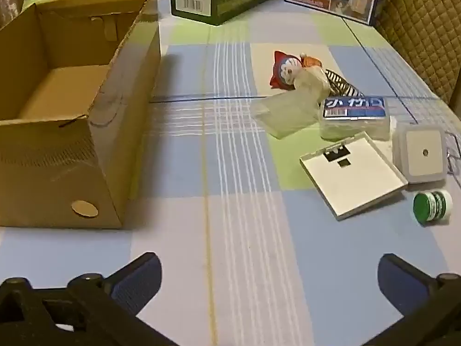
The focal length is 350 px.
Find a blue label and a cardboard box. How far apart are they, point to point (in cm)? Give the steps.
Blue label: pixel (337, 108), depth ≈ 40.8 cm
Cardboard box: pixel (31, 135), depth ≈ 20.8 cm
Offset across the image ≈ 26.1 cm
Depth offset = 40.8 - 20.8 = 20.0 cm
Distance = √(offset across the image² + depth offset²) = √(26.1² + 20.0²) = 32.9 cm
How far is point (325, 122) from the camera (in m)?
0.404
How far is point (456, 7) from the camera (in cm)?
80.5
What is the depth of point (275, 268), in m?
0.288
